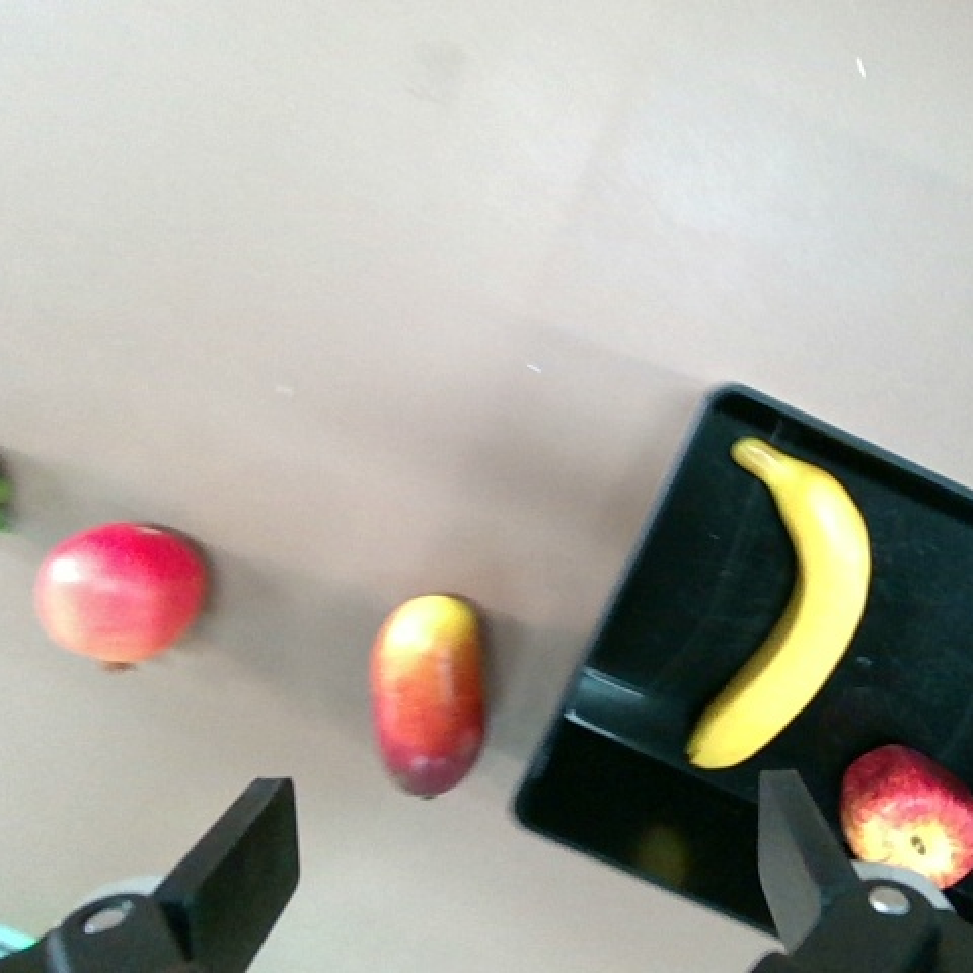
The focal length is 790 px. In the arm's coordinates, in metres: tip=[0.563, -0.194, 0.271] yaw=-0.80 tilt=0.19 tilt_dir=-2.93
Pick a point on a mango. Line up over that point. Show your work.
Mango: at (430, 692)
Where the gripper would land: (614, 480)
Gap right in the image ≈ -0.098 m
Gap up in the image ≈ -0.108 m
Image right, in the arm's axes = (cos(yaw), sin(yaw)) = (cos(-0.80), sin(-0.80)) = (0.697, -0.717)
Image up, in the arm's axes = (-sin(yaw), cos(yaw)) = (0.717, 0.697)
Move = gap right × image right + gap up × image up = -0.098 × (0.697, -0.717) + (-0.108) × (0.717, 0.697) = (-0.146, -0.005) m
New position = tip + move = (0.563, -0.194) + (-0.146, -0.005) = (0.417, -0.199) m
Distance to move = √((-0.146)² + (-0.005)²) = 0.146 m
Lined up already (within 0.02 m)? 0.146 ≥ 0.02, so no
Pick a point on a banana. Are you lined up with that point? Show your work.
Banana: at (799, 609)
Where the gripper would land: (614, 480)
Gap right in the image ≈ 0.101 m
Gap up in the image ≈ -0.066 m
Image right, in the arm's axes = (cos(yaw), sin(yaw)) = (cos(-0.80), sin(-0.80)) = (0.697, -0.717)
Image up, in the arm's axes = (-sin(yaw), cos(yaw)) = (0.717, 0.697)
Move = gap right × image right + gap up × image up = 0.101 × (0.697, -0.717) + (-0.066) × (0.717, 0.697) = (0.023, -0.118) m
New position = tip + move = (0.563, -0.194) + (0.023, -0.118) = (0.586, -0.312) m
Distance to move = √(0.023² + (-0.118)²) = 0.120 m
Lined up (within 0.02 m)? 0.120 ≥ 0.02, so no
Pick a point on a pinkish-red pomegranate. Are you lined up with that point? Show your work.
Pinkish-red pomegranate: at (120, 594)
Where the gripper would land: (614, 480)
Gap right in the image ≈ -0.274 m
Gap up in the image ≈ -0.055 m
Image right, in the arm's axes = (cos(yaw), sin(yaw)) = (cos(-0.80), sin(-0.80)) = (0.697, -0.717)
Image up, in the arm's axes = (-sin(yaw), cos(yaw)) = (0.717, 0.697)
Move = gap right × image right + gap up × image up = -0.274 × (0.697, -0.717) + (-0.055) × (0.717, 0.697) = (-0.230, 0.158) m
New position = tip + move = (0.563, -0.194) + (-0.230, 0.158) = (0.333, -0.036) m
Distance to move = √((-0.230)² + 0.158²) = 0.279 m
Lined up (within 0.02 m)? 0.279 ≥ 0.02, so no
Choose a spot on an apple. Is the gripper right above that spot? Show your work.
Apple: at (913, 815)
Where the gripper would land: (614, 480)
Gap right in the image ≈ 0.166 m
Gap up in the image ≈ -0.181 m
Image right, in the arm's axes = (cos(yaw), sin(yaw)) = (cos(-0.80), sin(-0.80)) = (0.697, -0.717)
Image up, in the arm's axes = (-sin(yaw), cos(yaw)) = (0.717, 0.697)
Move = gap right × image right + gap up × image up = 0.166 × (0.697, -0.717) + (-0.181) × (0.717, 0.697) = (-0.014, -0.245) m
New position = tip + move = (0.563, -0.194) + (-0.014, -0.245) = (0.549, -0.439) m
Distance to move = √((-0.014)² + (-0.245)²) = 0.245 m
Lined up (within 0.02 m)? 0.245 ≥ 0.02, so no
